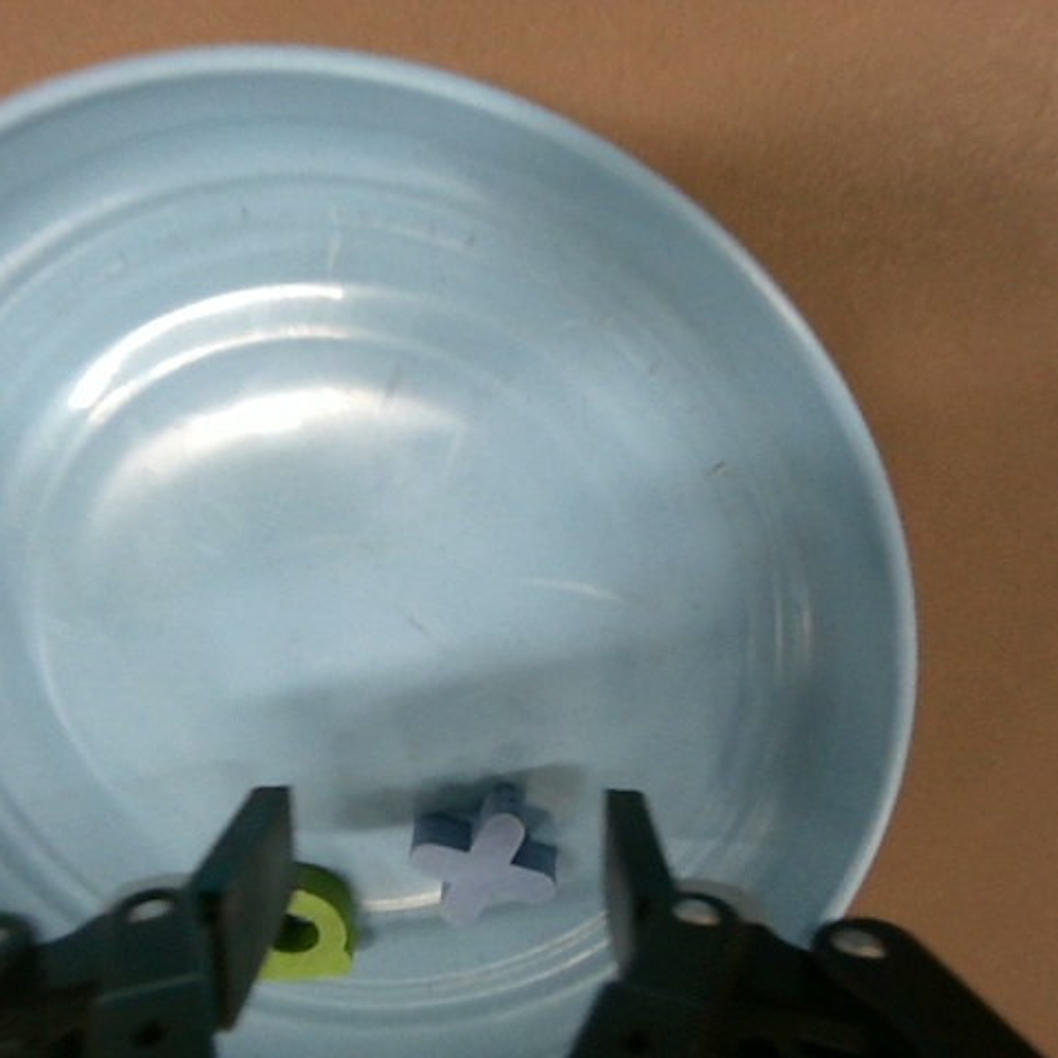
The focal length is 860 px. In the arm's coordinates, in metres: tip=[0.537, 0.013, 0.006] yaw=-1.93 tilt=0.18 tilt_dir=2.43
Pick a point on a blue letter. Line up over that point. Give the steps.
Blue letter: pixel (490, 858)
Where the gripper would land: (445, 857)
Gap right in the picture: about 0.009 m
Gap up in the picture: about 0.000 m
Picture right, in the arm's axes = (cos(yaw), sin(yaw)) = (cos(-1.93), sin(-1.93)) = (-0.352, -0.936)
Picture up, in the arm's axes = (-sin(yaw), cos(yaw)) = (0.936, -0.352)
Move = gap right * picture right + gap up * picture up = 0.009 * (-0.352, -0.936) + 0.000 * (0.936, -0.352) = (-0.003, -0.008) m
New position = tip + move = (0.537, 0.013) + (-0.003, -0.008) = (0.534, 0.005) m
Length of the move = sqrt((-0.003)^2 + (-0.008)^2) = 0.009 m
Lined up before moving (within 0.02 m)? 0.009 < 0.02, so yes
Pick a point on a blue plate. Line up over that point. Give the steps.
Blue plate: pixel (757, 441)
Where the gripper would land: (445, 857)
Gap right in the picture: about 0.054 m
Gap up in the picture: about 0.081 m
Picture right, in the arm's axes = (cos(yaw), sin(yaw)) = (cos(-1.93), sin(-1.93)) = (-0.352, -0.936)
Picture up, in the arm's axes = (-sin(yaw), cos(yaw)) = (0.936, -0.352)
Move = gap right * picture right + gap up * picture up = 0.054 * (-0.352, -0.936) + 0.081 * (0.936, -0.352) = (0.057, -0.079) m
New position = tip + move = (0.537, 0.013) + (0.057, -0.079) = (0.594, -0.066) m
Length of the move = sqrt(0.057^2 + (-0.079)^2) = 0.097 m
Lined up before moving (within 0.02 m)? 0.097 >= 0.02, so no
